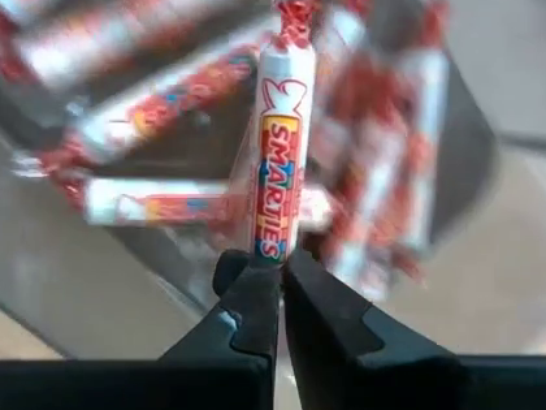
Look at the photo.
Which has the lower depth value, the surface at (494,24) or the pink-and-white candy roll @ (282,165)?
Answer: Comparing the surface at (494,24) and the pink-and-white candy roll @ (282,165), the smaller distance from the camera belongs to the pink-and-white candy roll @ (282,165).
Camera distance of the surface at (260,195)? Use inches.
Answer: The surface at (260,195) lies at roughly 4.0in from the camera.
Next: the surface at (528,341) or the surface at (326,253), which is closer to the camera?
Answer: Measured from the camera, the closer of the surface at (528,341) and the surface at (326,253) is the surface at (326,253).
